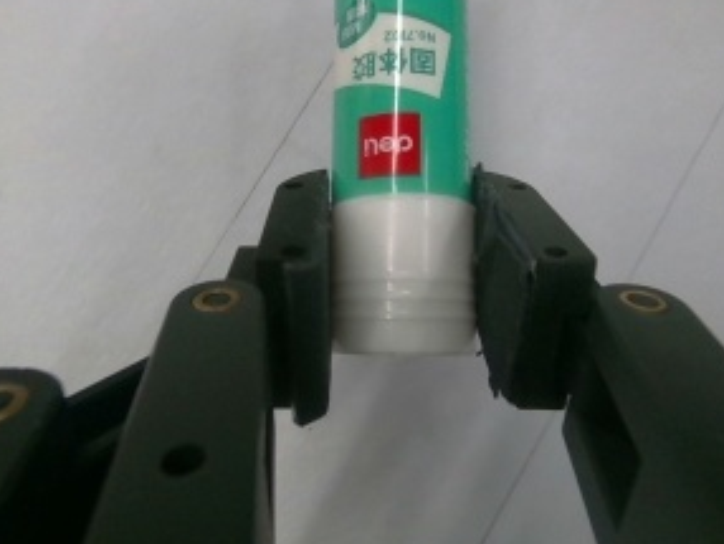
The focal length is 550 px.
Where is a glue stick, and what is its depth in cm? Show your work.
Pixel: (401, 160)
Edges: (331, 161), (468, 159)
Size in the image = √((468 - 331)² + (161 - 159)²) = 137 px
Actual size ≈ 2.2 cm
Distance = focal length · actual size / size in the image = 550 · 2.2 / 137 = 8.8 cm
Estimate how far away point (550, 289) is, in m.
0.073
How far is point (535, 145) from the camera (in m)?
0.137
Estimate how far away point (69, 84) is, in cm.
15.4
